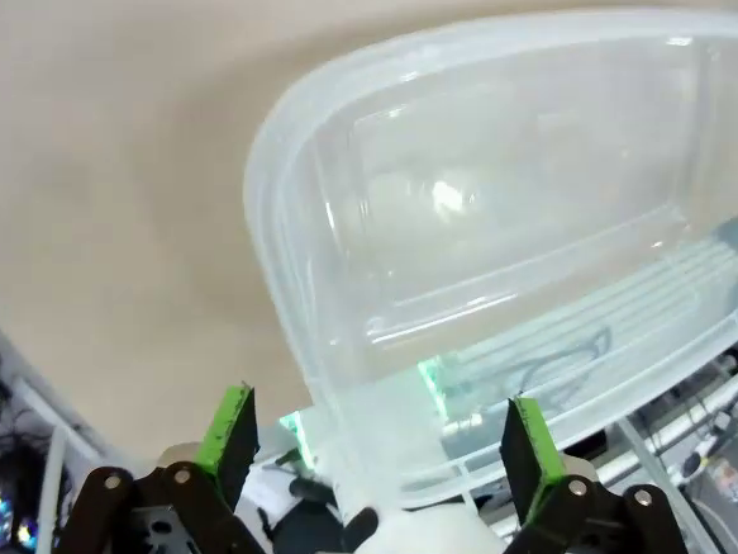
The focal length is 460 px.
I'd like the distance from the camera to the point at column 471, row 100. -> 0.211 m.
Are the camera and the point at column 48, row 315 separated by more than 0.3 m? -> No.
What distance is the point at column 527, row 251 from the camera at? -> 0.276 m.
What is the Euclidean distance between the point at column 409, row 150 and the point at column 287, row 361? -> 0.141 m.
